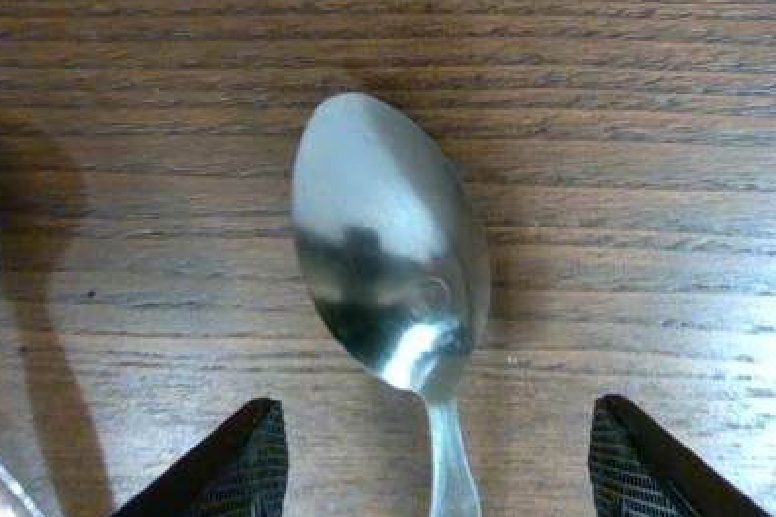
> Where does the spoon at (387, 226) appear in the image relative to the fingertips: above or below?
above
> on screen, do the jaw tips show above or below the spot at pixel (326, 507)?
above
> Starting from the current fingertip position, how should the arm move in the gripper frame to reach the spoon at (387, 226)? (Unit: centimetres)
left by 0.7 centimeters / up by 3.0 centimeters / forward by 0.9 centimeters
